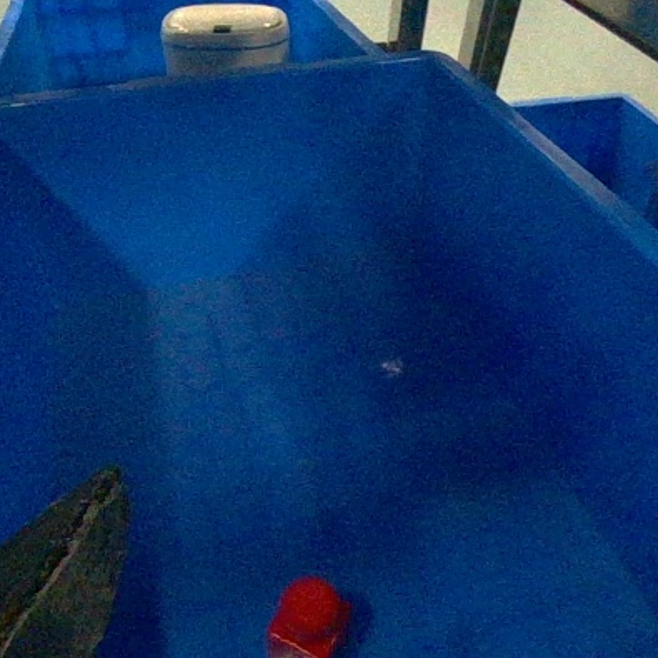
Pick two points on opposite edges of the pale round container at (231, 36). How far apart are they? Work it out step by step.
Physical size ≈ 13.4 cm
Edges: (162, 43), (289, 31)
Size in the image = √((289 - 162)² + (43 - 31)²) = 128 px
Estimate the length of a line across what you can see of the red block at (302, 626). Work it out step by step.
Physical size ≈ 3.4 cm
Edges: (275, 614), (341, 645)
Size in the image = √((341 - 275)² + (645 - 614)²) = 73 px
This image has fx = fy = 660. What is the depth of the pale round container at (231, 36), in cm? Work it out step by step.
Distance from the camera = focal length · physical size / size in the image = 660 · 13.4 / 128 = 69.1 cm
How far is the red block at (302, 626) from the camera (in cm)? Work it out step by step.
Distance from the camera = focal length · physical size / size in the image = 660 · 3.4 / 73 = 30.7 cm
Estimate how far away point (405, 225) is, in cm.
58.7
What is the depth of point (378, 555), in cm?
38.0
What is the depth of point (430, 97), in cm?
51.2
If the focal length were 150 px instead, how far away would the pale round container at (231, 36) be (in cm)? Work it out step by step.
Distance from the camera = focal length · physical size / size in the image = 150 · 13.4 / 128 = 15.7 cm
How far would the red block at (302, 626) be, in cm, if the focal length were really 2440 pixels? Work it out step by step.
Distance from the camera = focal length · physical size / size in the image = 2440 · 3.4 / 73 = 113.6 cm
